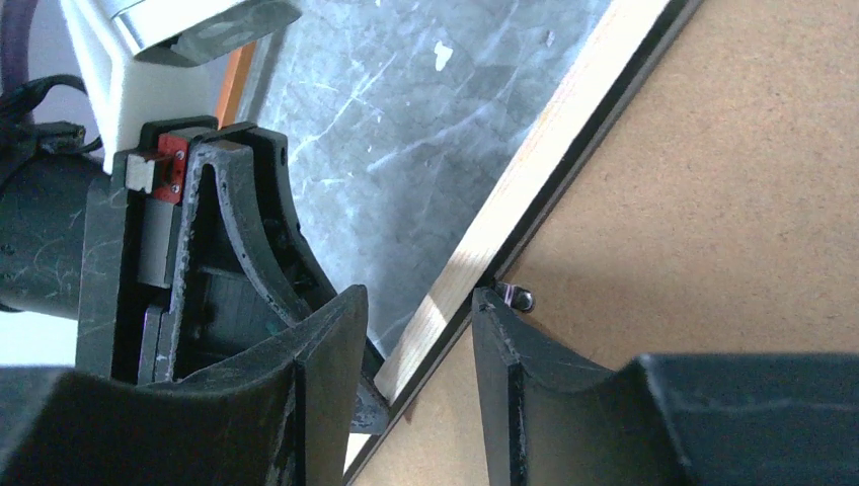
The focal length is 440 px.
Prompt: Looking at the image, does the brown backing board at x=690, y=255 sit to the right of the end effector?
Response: yes

